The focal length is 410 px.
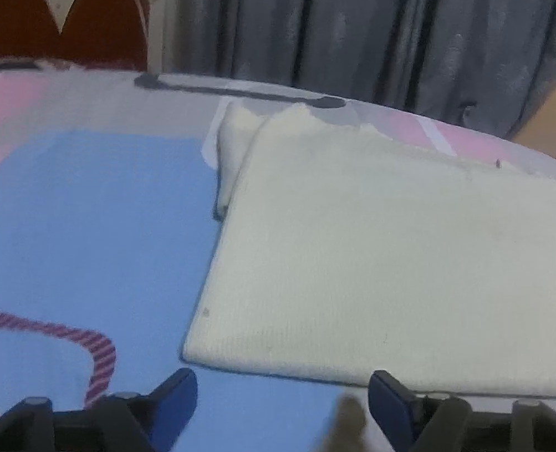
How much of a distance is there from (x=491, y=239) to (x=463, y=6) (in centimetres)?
111.3

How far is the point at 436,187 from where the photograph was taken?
321mm

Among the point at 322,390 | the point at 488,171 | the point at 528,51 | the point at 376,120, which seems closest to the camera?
the point at 322,390

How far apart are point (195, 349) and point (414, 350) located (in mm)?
103

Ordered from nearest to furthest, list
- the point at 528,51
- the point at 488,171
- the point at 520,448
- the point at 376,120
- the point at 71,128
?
the point at 520,448 < the point at 71,128 < the point at 488,171 < the point at 376,120 < the point at 528,51

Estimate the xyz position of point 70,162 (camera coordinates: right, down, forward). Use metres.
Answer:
(-0.156, -0.052, 0.282)

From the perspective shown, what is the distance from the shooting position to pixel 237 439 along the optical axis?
139 mm

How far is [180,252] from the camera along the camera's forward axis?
22.1 cm

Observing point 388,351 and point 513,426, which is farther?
point 388,351

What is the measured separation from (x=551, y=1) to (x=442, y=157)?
3.866 feet

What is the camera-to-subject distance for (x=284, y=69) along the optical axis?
121.0cm

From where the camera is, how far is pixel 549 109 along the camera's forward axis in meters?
1.209

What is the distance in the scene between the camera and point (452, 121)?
122.1 centimetres

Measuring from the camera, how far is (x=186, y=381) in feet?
0.413

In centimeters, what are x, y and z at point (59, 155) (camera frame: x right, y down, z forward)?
(-16.9, -6.0, 28.9)

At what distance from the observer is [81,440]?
0.081 meters

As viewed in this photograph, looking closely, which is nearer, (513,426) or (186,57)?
(513,426)

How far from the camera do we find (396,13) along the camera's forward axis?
3.740 feet

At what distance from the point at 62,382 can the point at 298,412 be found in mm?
99

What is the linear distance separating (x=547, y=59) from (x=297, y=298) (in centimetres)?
135.4

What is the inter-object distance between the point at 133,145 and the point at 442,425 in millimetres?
298

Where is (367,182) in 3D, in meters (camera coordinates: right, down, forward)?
(0.067, -0.033, 0.304)

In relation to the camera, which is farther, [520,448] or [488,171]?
[488,171]
